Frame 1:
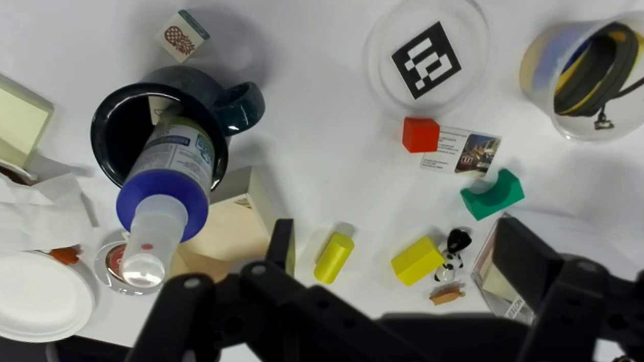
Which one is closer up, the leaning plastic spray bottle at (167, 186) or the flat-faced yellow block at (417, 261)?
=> the leaning plastic spray bottle
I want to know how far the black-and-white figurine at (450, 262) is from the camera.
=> 0.493 meters
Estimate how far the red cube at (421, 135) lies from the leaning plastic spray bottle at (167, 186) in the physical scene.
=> 0.261 meters
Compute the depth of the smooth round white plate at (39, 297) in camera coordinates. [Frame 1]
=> 0.472 meters
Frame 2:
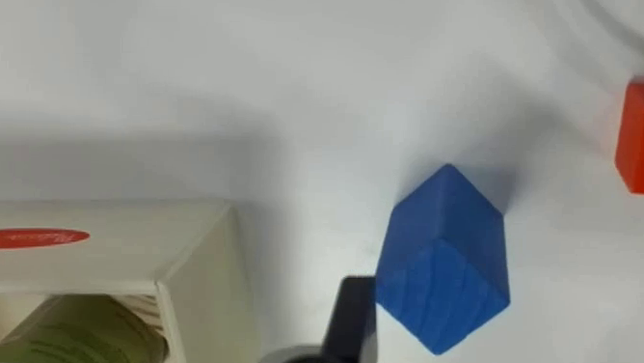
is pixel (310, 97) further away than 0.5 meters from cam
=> no
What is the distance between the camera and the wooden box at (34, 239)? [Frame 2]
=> 0.258 meters
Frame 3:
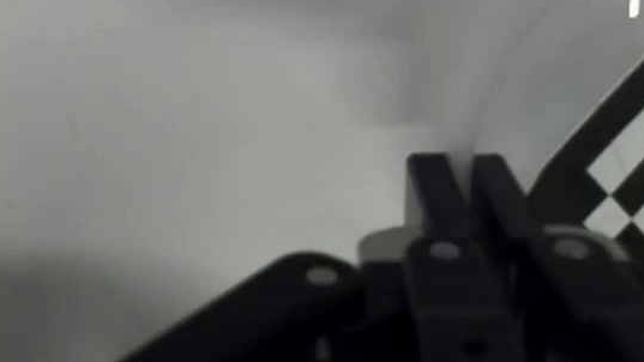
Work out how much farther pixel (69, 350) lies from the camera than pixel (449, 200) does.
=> 0.066 meters
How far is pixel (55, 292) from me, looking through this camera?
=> 0.207 meters
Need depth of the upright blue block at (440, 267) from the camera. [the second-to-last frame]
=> 0.200 meters
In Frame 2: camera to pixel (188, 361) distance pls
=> 0.235 meters
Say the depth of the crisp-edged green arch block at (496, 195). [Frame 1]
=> 0.445 meters
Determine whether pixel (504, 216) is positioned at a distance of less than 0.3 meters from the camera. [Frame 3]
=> yes
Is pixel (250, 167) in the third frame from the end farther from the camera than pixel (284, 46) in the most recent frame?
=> yes
